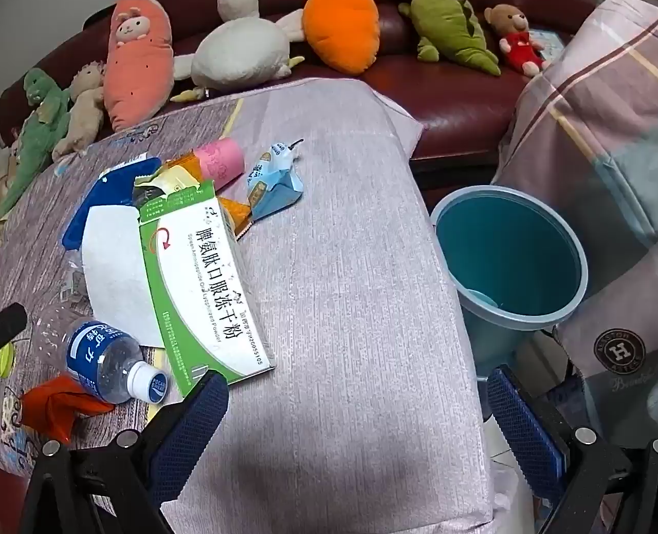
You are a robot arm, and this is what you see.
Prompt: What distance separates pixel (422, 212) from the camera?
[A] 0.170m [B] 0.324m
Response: [B]

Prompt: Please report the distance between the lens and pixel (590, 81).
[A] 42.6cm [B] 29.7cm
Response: [B]

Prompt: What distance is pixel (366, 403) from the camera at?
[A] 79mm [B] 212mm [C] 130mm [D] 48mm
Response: [B]

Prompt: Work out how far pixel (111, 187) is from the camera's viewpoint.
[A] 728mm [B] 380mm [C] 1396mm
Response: [B]

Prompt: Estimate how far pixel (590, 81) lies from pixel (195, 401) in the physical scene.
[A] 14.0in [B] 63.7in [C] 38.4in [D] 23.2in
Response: [D]

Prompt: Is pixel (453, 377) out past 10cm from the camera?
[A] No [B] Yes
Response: [B]

